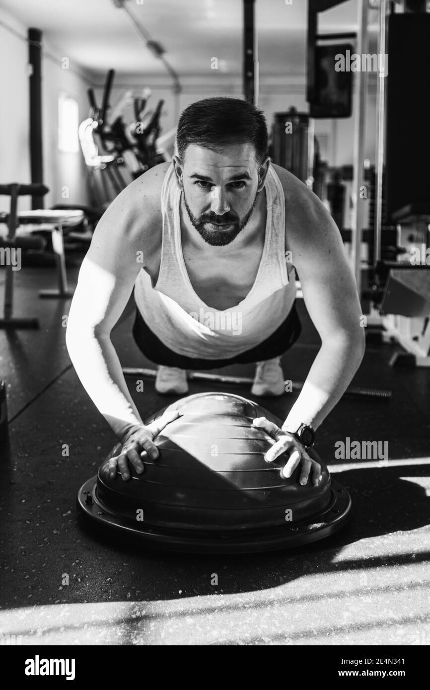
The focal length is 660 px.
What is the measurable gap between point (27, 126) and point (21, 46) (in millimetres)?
970

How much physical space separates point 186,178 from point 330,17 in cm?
797

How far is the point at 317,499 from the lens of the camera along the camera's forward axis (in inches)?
49.9

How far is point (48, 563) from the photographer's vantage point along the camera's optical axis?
1.17 meters

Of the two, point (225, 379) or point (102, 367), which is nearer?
point (102, 367)

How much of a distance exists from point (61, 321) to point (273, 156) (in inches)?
152

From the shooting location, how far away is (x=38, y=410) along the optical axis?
82.9 inches

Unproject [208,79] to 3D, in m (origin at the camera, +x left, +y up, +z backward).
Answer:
(0.11, 4.66, -11.55)

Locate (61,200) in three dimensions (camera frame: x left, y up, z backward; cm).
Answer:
(239, 226, -1029)

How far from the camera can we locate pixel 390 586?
1.10 meters

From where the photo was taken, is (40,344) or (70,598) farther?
(40,344)

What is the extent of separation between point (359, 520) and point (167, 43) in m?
9.06

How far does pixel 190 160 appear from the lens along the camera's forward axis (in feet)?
3.98

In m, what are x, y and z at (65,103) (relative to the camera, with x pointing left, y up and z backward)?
(2.27, 3.68, -10.02)

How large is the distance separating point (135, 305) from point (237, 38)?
7.88 m

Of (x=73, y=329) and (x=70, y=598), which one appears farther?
(x=73, y=329)

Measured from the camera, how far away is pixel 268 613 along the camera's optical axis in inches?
39.7

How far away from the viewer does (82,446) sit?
178 centimetres

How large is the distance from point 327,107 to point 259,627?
2.73 m

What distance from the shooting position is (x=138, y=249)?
1.38 m

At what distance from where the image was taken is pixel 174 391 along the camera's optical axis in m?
2.21
